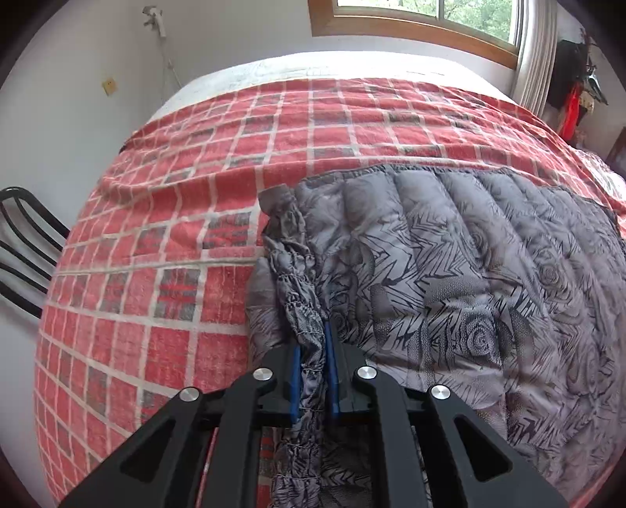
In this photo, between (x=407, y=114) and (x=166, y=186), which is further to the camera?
(x=407, y=114)

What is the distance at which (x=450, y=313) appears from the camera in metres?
0.098

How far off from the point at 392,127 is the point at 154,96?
4.659 ft

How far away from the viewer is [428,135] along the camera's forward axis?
0.752ft

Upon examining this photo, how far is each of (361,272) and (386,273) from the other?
0.48 inches

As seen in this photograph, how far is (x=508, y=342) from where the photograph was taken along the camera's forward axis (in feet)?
0.277

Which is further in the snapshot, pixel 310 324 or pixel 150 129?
pixel 150 129

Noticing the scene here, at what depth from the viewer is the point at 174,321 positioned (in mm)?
158

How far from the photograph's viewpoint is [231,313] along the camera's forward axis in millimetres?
156

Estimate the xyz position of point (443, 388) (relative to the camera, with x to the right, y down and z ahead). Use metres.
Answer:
(0.044, 0.041, 0.063)

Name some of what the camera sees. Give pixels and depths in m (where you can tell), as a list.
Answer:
- wood-framed window (423,19)
- black metal chair (23,242)
- red checked blanket (164,242): 0.196 m
- grey quilted rose-print garment (469,293): 0.100 m

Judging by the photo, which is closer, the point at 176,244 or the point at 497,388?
the point at 497,388

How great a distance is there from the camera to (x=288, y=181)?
0.662ft

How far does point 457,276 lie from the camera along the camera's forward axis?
4.09 inches

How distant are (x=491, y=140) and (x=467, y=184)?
0.194 meters

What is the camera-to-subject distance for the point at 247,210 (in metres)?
0.199

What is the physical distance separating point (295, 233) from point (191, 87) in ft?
2.464

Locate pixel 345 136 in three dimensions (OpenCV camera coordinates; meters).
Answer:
(0.037, -0.145, 0.241)
